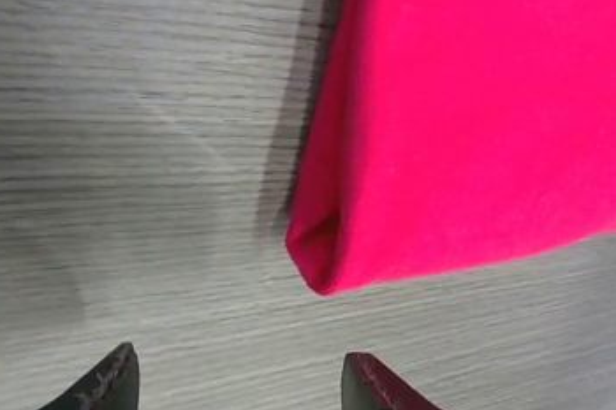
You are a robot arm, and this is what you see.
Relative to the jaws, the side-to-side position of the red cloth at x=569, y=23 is 8.2 cm right.
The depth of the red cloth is 17.4 cm.
